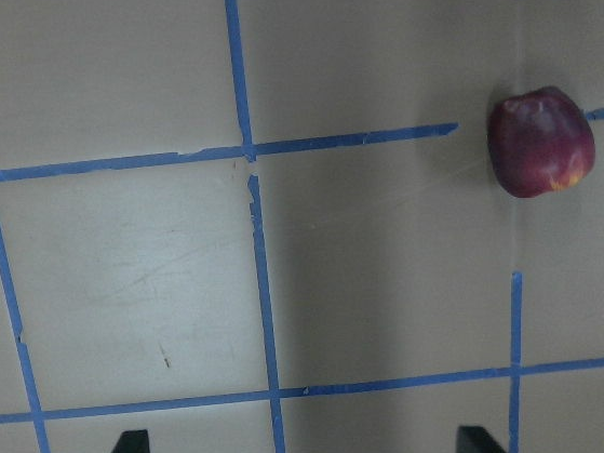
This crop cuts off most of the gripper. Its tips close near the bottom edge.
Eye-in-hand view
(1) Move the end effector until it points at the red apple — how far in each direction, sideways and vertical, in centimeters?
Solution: 20.1 cm to the right, 12.6 cm up
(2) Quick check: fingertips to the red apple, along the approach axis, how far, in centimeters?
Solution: 24.3 cm
